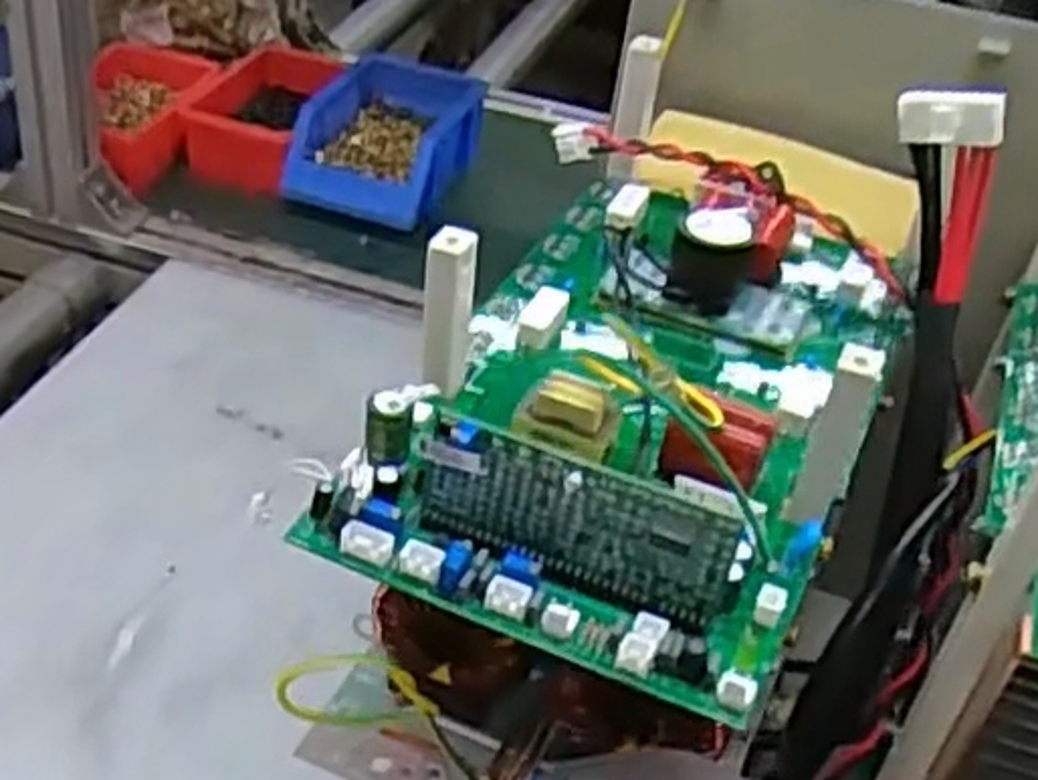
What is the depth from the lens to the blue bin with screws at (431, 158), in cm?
98.0
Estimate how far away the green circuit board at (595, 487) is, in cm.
38.3
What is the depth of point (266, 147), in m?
0.993
